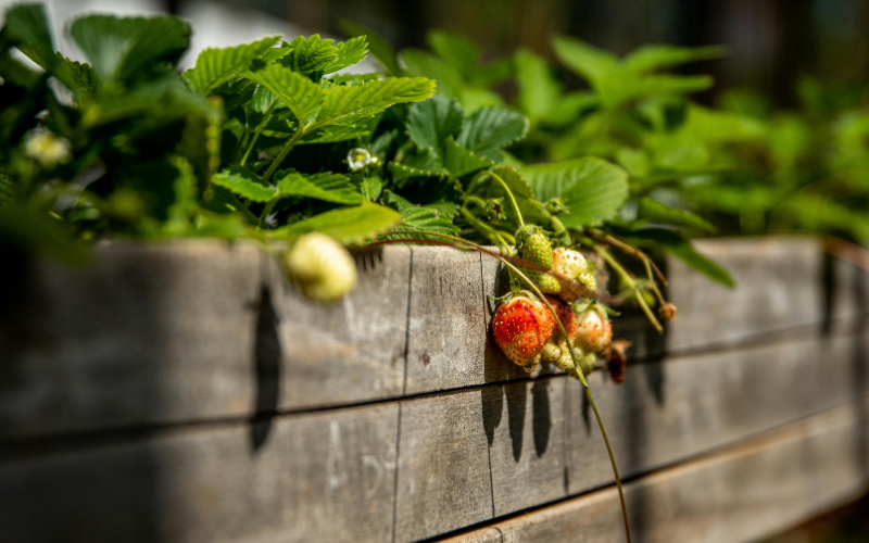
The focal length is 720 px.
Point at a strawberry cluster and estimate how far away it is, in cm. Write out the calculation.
Location: (563, 297)
Edge pixels: (539, 227), (563, 369)
Size in the image = √((563 − 539)² + (369 − 227)²) = 144 px
True size ≈ 5.6 cm
Depth = focal length × true size ÷ size in the image = 720 × 5.6 ÷ 144 = 28.0 cm
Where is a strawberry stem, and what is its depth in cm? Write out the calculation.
Location: (630, 286)
Edge pixels: (600, 245), (663, 332)
Size in the image = √((663 − 600)² + (332 − 245)²) = 107 px
True size ≈ 5.1 cm
Depth = focal length × true size ÷ size in the image = 720 × 5.1 ÷ 107 = 34.3 cm
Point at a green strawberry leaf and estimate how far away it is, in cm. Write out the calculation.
Location: (345, 224)
Edge pixels: (271, 232), (400, 217)
Size in the image = √((400 − 271)² + (232 − 217)²) = 130 px
True size ≈ 4.1 cm
Depth = focal length × true size ÷ size in the image = 720 × 4.1 ÷ 130 = 22.7 cm
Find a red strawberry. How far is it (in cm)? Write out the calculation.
Location: (523, 329)
Edge pixels: (520, 293), (526, 370)
Size in the image = √((526 − 520)² + (370 − 293)²) = 77 px
True size ≈ 2.9 cm
Depth = focal length × true size ÷ size in the image = 720 × 2.9 ÷ 77 = 27.1 cm
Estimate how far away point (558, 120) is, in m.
0.427
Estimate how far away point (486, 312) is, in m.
0.285
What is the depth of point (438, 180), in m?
0.304
